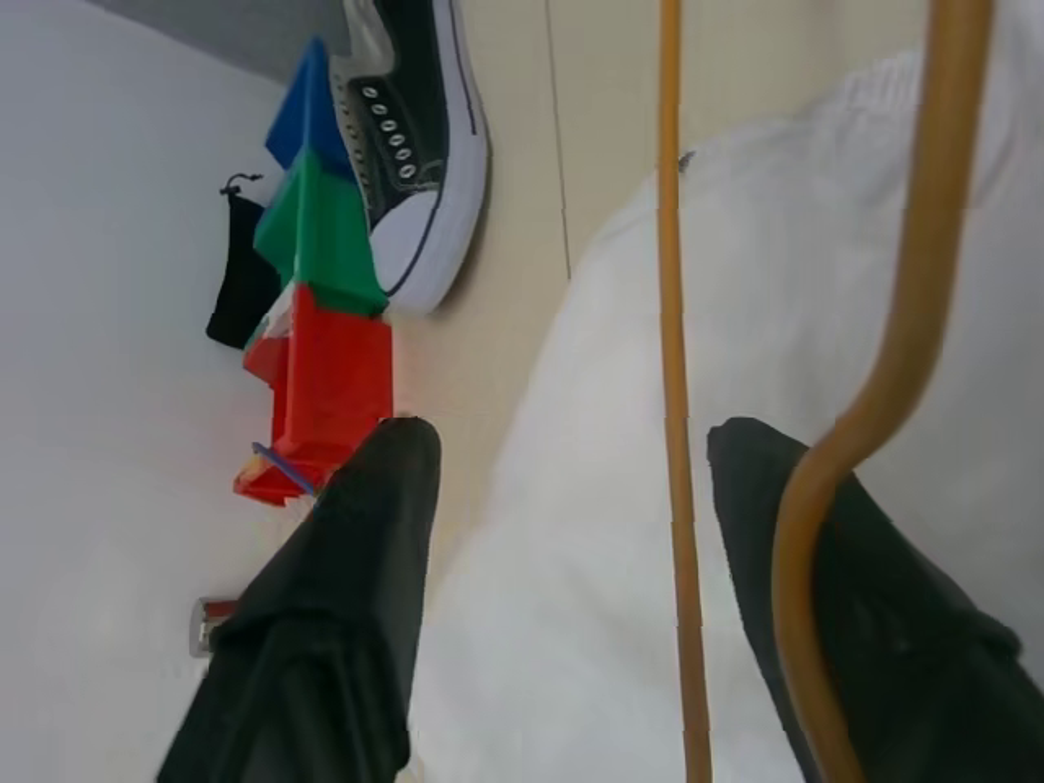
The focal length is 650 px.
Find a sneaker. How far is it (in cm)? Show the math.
Position in the image: (411, 123)
Edge pixels: (352, 164), (484, 134)
Apparent size = sqrt((484 - 352)^2 + (164 - 134)^2) = 135 px
Physical size ≈ 9.0 cm
Distance from the camera = focal length * physical size / apparent size = 650 * 9.0 / 135 = 43.3 cm
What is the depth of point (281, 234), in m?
0.561
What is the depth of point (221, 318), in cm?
58.6
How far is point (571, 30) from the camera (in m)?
0.348
